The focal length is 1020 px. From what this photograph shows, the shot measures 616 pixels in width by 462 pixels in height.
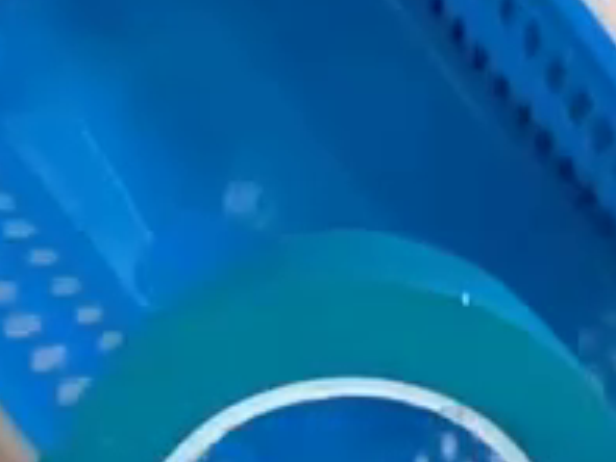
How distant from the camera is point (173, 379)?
0.327ft

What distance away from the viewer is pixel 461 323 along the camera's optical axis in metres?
0.096

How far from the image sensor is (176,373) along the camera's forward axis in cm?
9.9

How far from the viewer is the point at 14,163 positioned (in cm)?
22.2

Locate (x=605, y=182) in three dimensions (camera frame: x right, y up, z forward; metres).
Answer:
(0.057, 0.010, 0.188)

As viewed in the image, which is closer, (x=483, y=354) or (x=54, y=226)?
(x=483, y=354)

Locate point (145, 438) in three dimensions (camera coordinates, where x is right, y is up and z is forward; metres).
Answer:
(-0.015, -0.020, 0.100)

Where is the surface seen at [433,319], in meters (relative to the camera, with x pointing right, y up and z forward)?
(0.012, -0.008, 0.096)

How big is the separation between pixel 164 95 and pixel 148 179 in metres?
0.018

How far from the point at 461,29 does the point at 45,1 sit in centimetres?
8.7

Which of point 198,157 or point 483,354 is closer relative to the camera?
point 483,354

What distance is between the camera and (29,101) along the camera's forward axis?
8.94 inches

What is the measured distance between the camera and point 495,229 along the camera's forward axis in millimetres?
217

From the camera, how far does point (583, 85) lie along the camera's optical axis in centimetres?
17.1

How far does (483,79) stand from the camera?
0.694ft

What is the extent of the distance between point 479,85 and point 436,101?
0.010m

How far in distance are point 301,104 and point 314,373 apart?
13.0 cm

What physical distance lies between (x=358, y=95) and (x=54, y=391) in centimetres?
8.9

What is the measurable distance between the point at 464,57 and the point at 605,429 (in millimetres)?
131

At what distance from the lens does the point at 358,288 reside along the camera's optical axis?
0.097 metres
